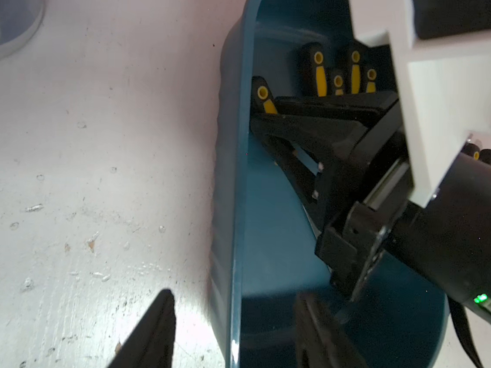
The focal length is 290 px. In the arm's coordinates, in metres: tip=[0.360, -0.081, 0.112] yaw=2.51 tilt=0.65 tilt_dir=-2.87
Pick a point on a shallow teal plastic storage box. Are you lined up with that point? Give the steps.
Shallow teal plastic storage box: at (266, 265)
Going straight down, the gripper lands at: (168, 232)
Error right in the image: about 0.070 m
Error up in the image: about -0.029 m
Image right, in the arm's axes = (cos(yaw), sin(yaw)) = (cos(2.51), sin(2.51)) = (-0.807, 0.590)
Image up, in the arm's axes = (-sin(yaw), cos(yaw)) = (-0.590, -0.807)
Move = error right * image right + error up * image up = 0.070 * (-0.807, 0.590) + (-0.029) * (-0.590, -0.807) = (-0.039, 0.065) m
Target = tip + move = (0.360, -0.081) + (-0.039, 0.065) = (0.321, -0.016) m
Distance to move = sqrt((-0.039)^2 + 0.065^2) = 0.076 m
Lined up (within 0.02 m)? 0.076 >= 0.02, so no
